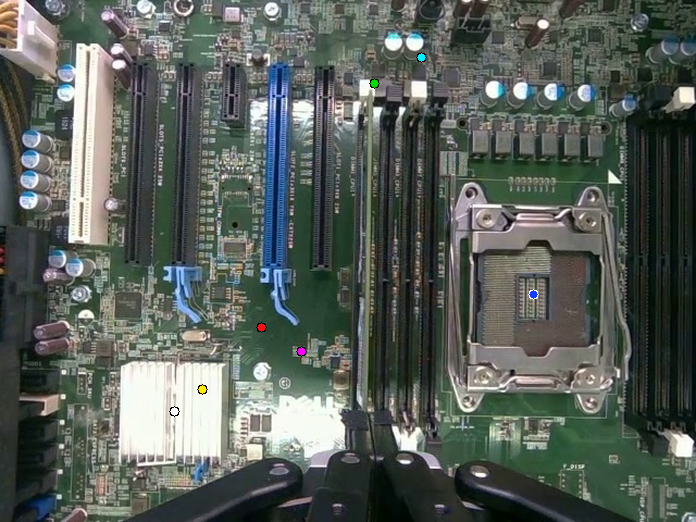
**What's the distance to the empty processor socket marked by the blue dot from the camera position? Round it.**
The depth is 19 cm.

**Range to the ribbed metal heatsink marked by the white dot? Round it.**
19 cm.

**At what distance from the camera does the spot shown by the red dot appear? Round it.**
Maybe 20 cm.

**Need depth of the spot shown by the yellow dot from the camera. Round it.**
Maybe 19 cm.

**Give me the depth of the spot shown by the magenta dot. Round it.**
I'd say 20 cm.

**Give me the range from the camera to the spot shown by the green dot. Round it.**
Maybe 18 cm.

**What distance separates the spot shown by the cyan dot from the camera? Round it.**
It's roughly 20 cm from the lens.

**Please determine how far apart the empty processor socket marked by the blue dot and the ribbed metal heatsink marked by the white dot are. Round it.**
I get 17 cm.

